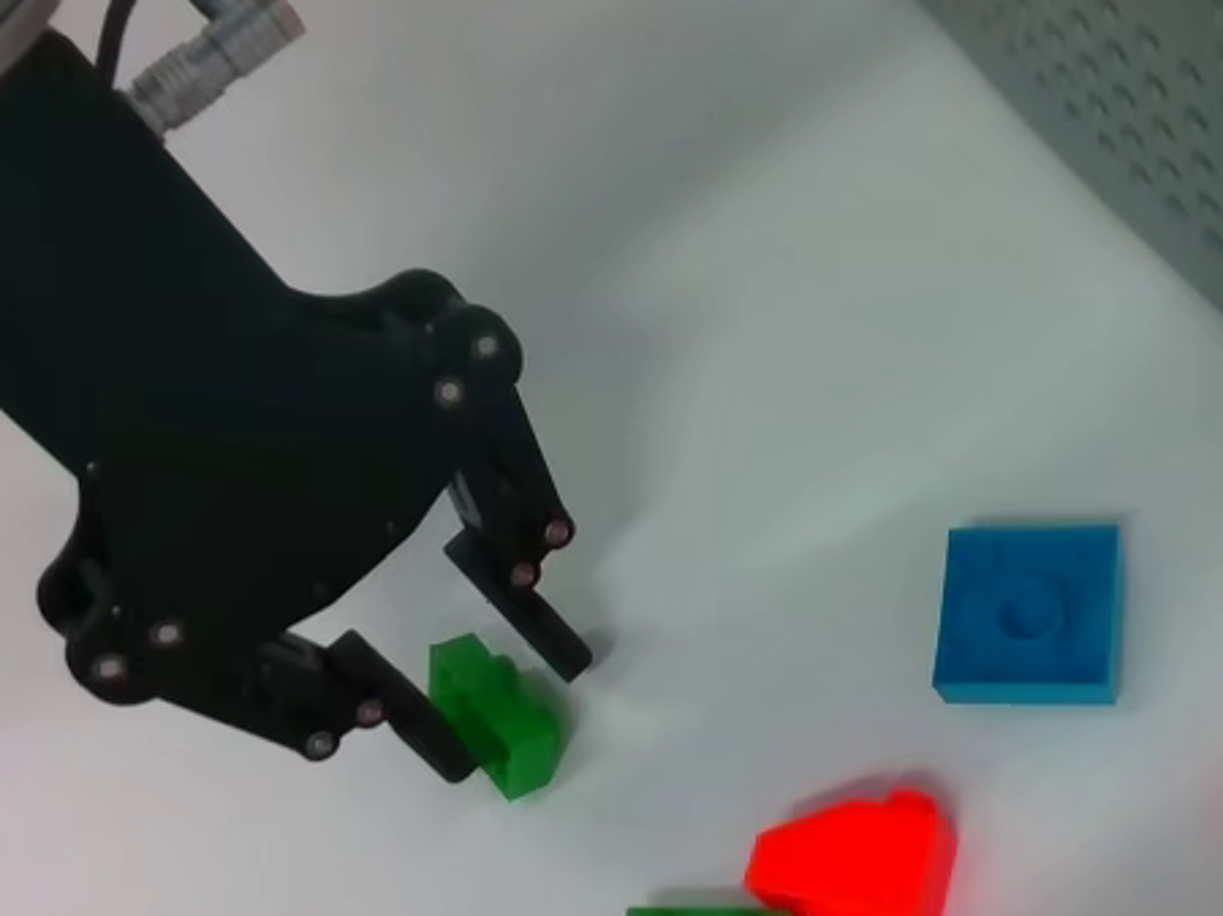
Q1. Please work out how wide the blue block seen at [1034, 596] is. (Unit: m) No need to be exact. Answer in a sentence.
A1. The width across the blue block seen at [1034, 596] works out to 0.03 m.

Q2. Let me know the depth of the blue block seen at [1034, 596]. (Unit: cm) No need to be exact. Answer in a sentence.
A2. The range from the camera to the blue block seen at [1034, 596] is 30 cm.

